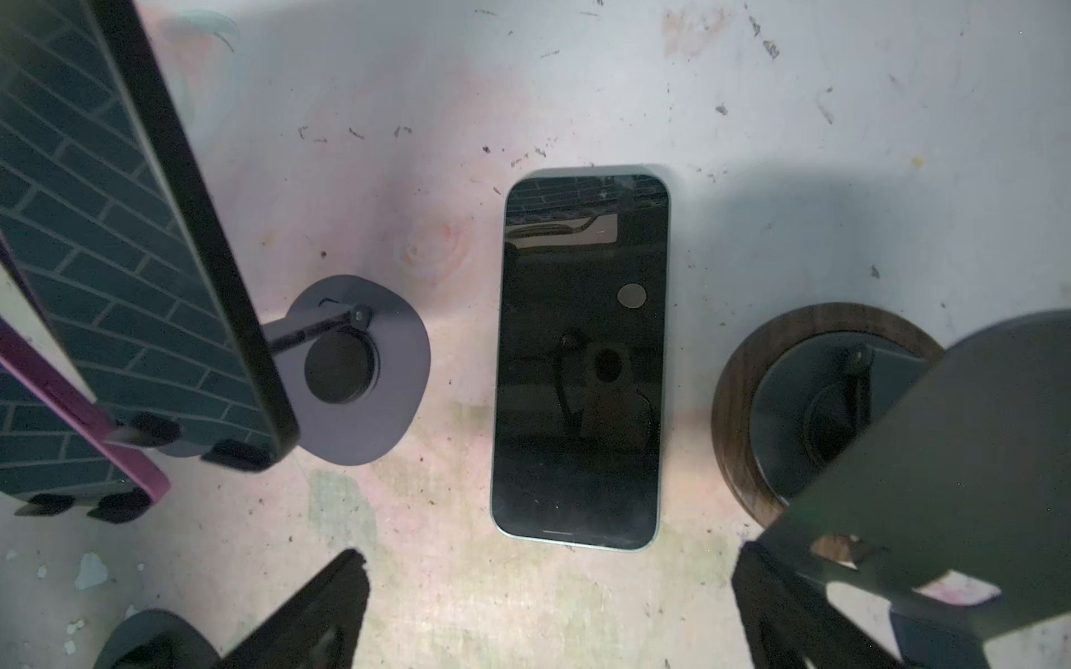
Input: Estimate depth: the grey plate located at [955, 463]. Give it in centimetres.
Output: 8.0 centimetres.
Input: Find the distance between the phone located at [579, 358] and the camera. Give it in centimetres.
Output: 16.1 centimetres.
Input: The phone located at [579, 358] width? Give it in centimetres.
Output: 7.0 centimetres.
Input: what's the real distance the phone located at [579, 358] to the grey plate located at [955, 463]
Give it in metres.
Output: 0.111 metres.
